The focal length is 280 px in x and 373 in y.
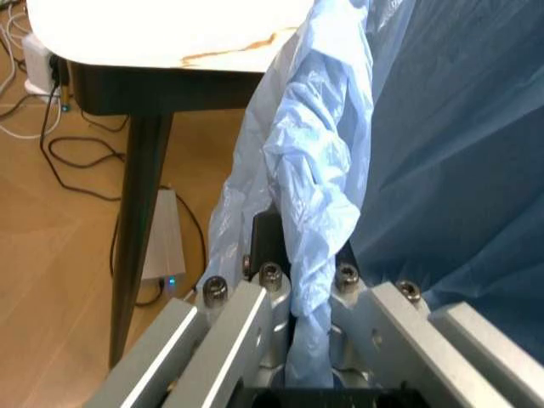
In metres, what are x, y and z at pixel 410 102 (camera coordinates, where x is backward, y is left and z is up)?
(-0.189, -0.096, 0.054)

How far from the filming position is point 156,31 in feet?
0.647

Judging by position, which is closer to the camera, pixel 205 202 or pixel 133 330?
pixel 133 330

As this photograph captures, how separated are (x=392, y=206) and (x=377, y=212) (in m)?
0.012

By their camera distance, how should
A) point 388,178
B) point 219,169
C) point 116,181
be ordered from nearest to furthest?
point 388,178 → point 116,181 → point 219,169

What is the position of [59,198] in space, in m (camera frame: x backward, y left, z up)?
(-0.862, 0.664, 0.022)

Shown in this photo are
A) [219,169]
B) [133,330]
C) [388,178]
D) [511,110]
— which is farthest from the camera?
[219,169]

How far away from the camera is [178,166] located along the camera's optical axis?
1.096 meters

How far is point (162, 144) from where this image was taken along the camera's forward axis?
0.333 m

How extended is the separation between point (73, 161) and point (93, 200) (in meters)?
0.133

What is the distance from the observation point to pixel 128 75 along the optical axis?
19.6 cm

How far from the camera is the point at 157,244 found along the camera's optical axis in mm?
890

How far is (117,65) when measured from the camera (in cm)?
18.5

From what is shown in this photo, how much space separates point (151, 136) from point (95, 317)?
64.5cm

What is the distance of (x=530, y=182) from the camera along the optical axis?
18.0 cm

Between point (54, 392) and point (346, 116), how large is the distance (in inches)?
34.10

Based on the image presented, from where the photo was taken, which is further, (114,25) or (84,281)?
(84,281)

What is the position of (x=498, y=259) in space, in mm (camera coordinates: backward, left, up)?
(-203, -168, -29)

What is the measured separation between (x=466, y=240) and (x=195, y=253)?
864 mm

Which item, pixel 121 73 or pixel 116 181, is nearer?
pixel 121 73

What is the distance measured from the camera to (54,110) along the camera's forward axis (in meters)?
0.981

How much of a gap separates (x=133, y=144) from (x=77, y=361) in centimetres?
62.3

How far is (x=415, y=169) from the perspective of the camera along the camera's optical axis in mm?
216
